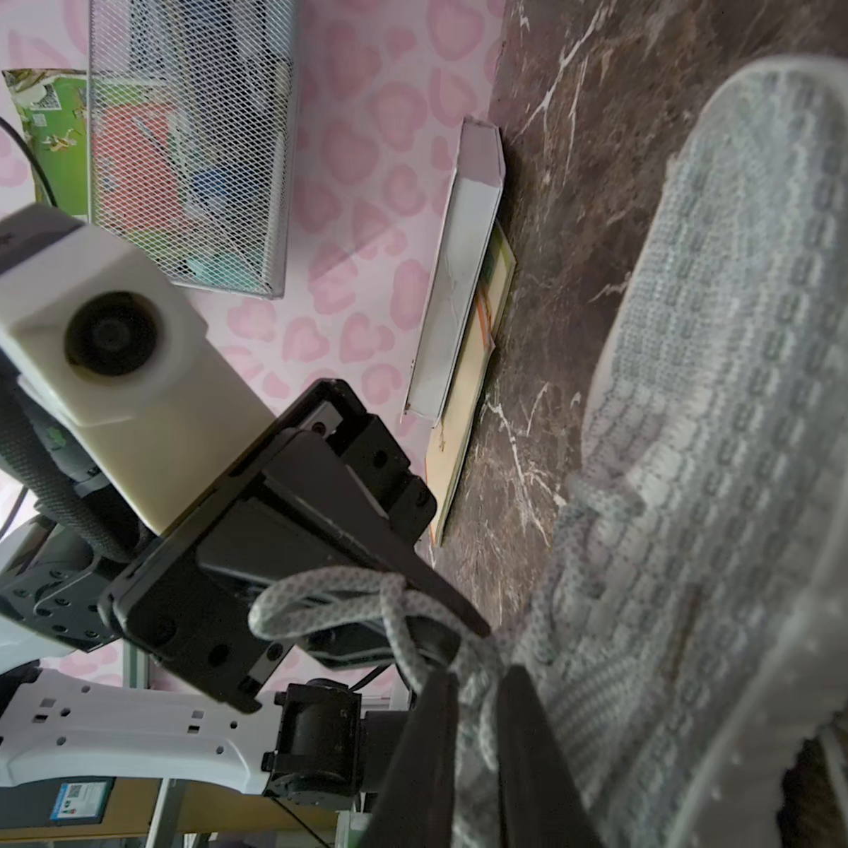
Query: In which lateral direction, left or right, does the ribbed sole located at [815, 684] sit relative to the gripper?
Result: right
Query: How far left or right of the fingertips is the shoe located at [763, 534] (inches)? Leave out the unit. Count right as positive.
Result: 2
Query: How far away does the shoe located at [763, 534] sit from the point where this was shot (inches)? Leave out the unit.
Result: 3
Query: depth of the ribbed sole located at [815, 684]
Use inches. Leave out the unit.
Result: 3
